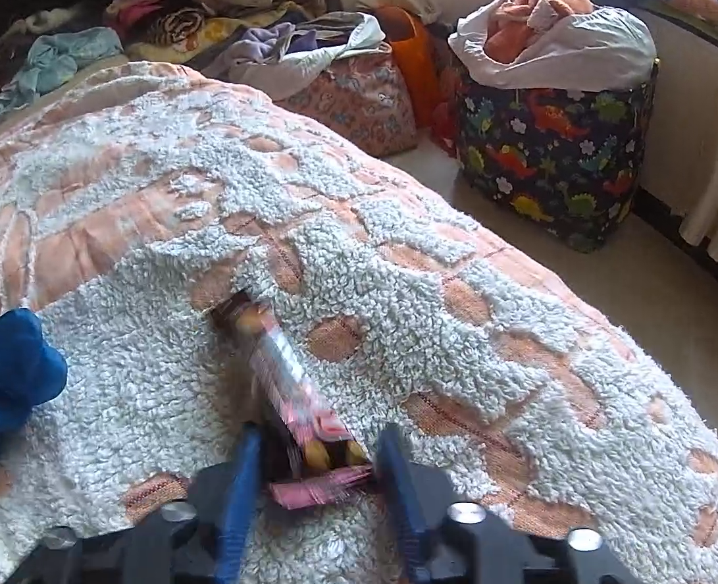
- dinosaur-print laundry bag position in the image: (555,148)
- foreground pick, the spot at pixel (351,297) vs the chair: not visible
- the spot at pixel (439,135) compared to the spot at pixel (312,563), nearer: the spot at pixel (312,563)
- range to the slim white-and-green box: no slim white-and-green box visible
